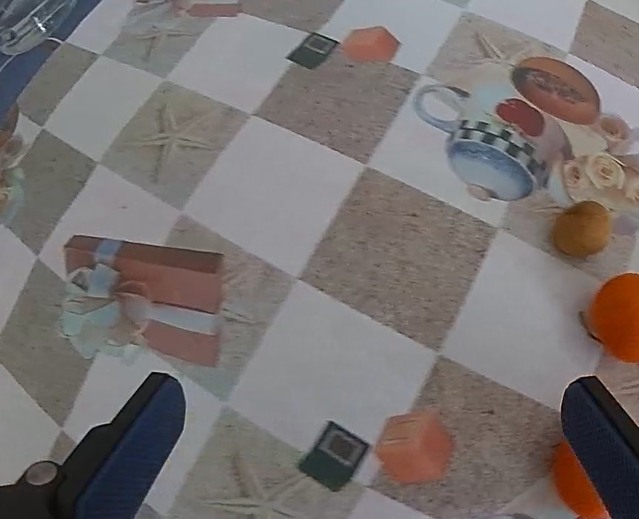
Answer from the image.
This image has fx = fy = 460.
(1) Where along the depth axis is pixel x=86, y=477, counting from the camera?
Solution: 6.9 centimeters.
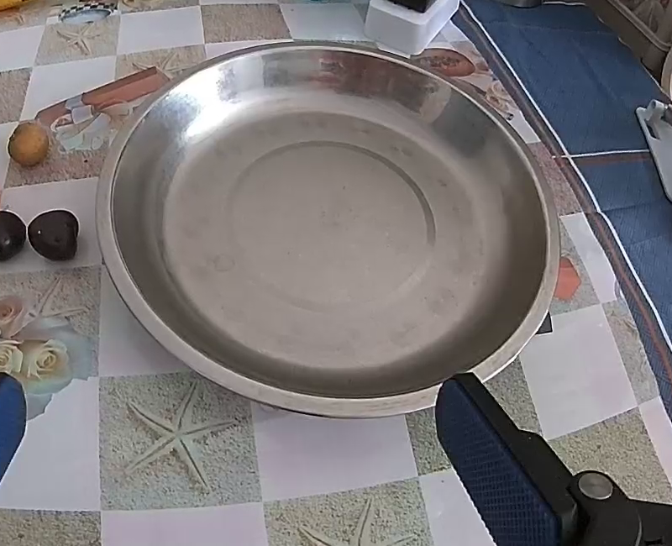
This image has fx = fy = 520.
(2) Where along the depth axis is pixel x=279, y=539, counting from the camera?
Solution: 18.4 centimeters.
